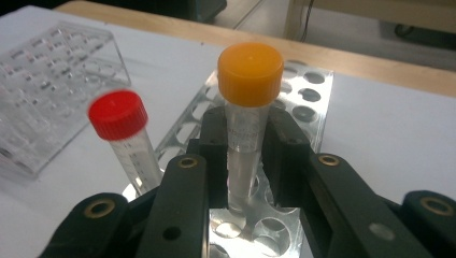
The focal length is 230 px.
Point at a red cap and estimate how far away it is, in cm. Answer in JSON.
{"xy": [117, 115], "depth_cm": 8.8}
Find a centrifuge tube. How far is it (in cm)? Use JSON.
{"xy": [251, 61], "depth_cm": 6.2}
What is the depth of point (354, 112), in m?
0.282
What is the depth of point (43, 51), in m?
0.242
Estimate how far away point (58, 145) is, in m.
0.238
